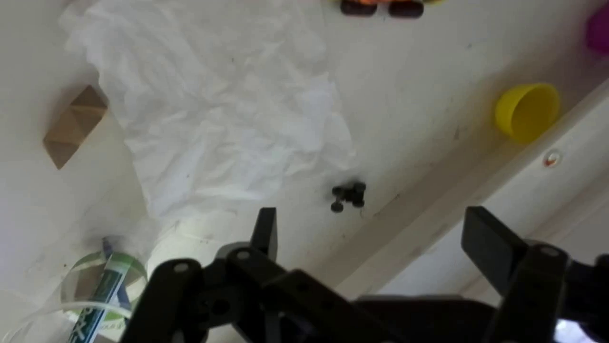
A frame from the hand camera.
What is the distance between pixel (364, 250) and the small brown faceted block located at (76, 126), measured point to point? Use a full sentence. Going straight from pixel (364, 250) to the small brown faceted block located at (76, 126) covers 31.8 cm.
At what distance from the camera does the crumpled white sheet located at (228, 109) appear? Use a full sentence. Along the camera's viewing axis, the crumpled white sheet located at (228, 109) is 30.8 cm out.
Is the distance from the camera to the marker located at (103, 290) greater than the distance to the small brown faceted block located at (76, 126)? Yes
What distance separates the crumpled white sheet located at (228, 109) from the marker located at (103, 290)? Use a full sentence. Going straight from the crumpled white sheet located at (228, 109) to the marker located at (103, 290) covers 19.4 cm.
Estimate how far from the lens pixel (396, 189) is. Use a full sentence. In this image, the depth of pixel (396, 189) is roughly 39.8 cm.
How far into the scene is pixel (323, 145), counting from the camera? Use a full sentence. In this image, the depth of pixel (323, 145) is roughly 35.0 cm.
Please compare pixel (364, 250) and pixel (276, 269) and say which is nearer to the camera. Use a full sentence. Of pixel (364, 250) and pixel (276, 269), the one in front from the camera's view is pixel (276, 269).
